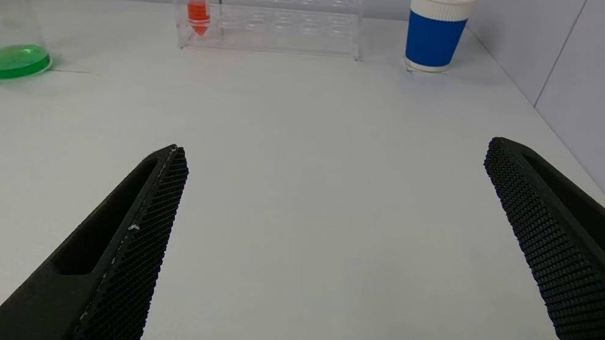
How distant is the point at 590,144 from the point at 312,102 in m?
0.265

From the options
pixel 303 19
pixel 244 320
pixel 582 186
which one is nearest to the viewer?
pixel 244 320

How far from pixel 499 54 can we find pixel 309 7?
1.016ft

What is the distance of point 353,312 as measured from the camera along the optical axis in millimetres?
236

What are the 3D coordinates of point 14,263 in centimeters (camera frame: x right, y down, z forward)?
(-18.1, 5.9, 24.9)

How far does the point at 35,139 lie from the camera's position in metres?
0.348

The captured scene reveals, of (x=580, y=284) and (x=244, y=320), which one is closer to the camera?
(x=580, y=284)

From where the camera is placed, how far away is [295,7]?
0.667m

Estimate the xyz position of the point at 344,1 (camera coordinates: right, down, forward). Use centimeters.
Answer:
(7.0, -28.1, 65.9)

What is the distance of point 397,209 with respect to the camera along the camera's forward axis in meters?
0.305

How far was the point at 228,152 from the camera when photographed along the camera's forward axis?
350 millimetres

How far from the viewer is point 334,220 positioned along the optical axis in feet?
0.962

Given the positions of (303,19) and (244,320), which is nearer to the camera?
(244,320)

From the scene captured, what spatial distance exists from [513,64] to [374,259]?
0.373 metres

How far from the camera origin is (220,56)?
0.503 meters

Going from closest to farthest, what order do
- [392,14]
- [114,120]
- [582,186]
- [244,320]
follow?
[244,320] → [582,186] → [114,120] → [392,14]

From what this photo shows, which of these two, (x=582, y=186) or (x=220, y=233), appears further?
(x=582, y=186)

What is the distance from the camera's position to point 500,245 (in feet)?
0.927

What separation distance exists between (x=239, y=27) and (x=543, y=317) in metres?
0.494

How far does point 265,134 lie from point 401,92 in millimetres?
178

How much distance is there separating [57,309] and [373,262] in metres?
0.219

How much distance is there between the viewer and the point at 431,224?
0.295m

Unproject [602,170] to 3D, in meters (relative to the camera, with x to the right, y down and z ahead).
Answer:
(0.261, 0.001, 0.340)
